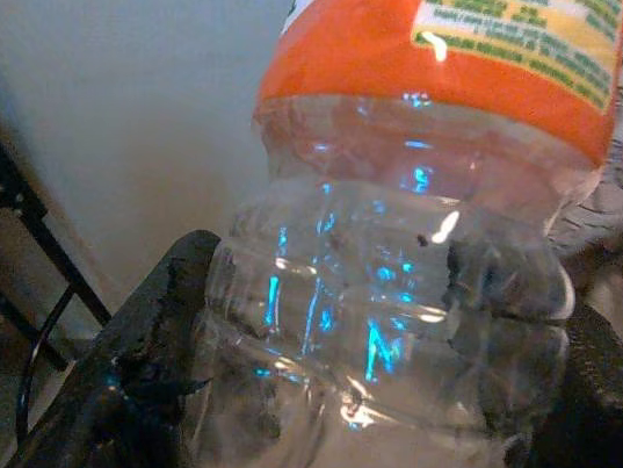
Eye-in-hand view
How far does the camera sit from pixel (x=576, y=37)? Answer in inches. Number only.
2.5
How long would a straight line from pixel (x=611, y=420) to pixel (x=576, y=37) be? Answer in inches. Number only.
2.0
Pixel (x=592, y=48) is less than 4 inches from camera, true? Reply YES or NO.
YES
